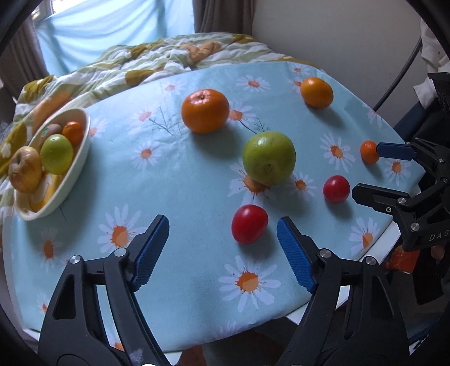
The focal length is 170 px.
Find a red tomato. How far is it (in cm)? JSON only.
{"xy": [249, 227], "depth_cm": 13.4}
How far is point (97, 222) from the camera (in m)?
0.148
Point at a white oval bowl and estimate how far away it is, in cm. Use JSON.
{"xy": [81, 146], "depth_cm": 15.5}
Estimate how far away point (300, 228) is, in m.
0.155
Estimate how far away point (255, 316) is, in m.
0.109
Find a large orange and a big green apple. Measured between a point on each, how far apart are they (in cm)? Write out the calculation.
Large orange: at (205, 110), depth ≈ 17.8 cm
Big green apple: at (269, 158), depth ≈ 14.5 cm
Offset across the image ≈ 8.0 cm
Depth offset = 17.8 - 14.5 = 3.3 cm
Straight-line distance = √(offset across the image² + depth offset²) = √(8.0² + 3.3²) = 8.7 cm
